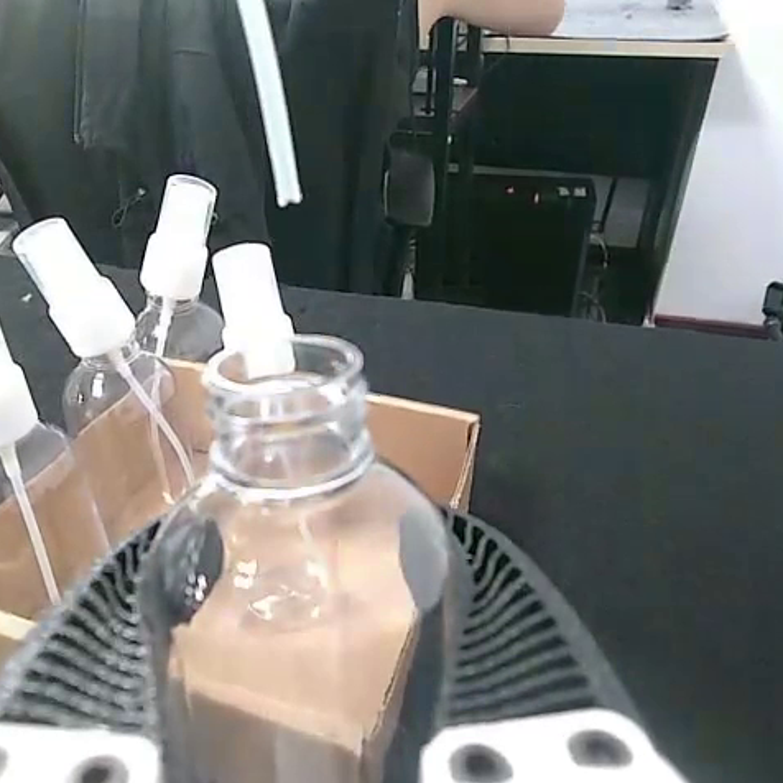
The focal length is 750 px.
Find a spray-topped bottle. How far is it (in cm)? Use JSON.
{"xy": [180, 328], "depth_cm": 29.7}
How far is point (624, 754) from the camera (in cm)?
7.5
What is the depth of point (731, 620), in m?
0.275
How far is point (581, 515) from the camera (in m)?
0.320
